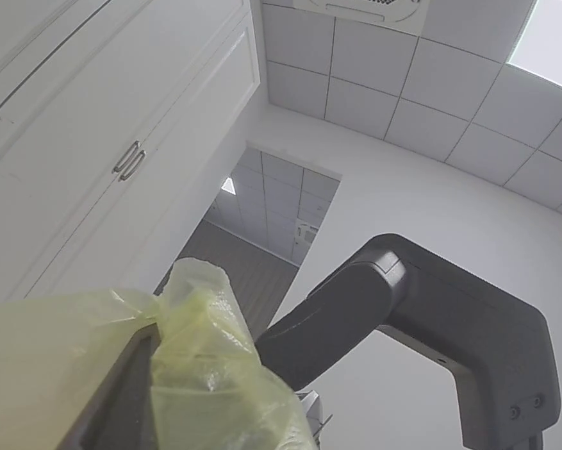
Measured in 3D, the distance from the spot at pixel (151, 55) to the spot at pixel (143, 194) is 43.4cm.
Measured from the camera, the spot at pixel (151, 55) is 69.9cm away.
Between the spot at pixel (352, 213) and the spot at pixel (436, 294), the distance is 268.1cm.
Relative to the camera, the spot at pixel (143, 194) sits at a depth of 95.9cm.
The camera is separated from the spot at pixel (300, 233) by 587.7cm.
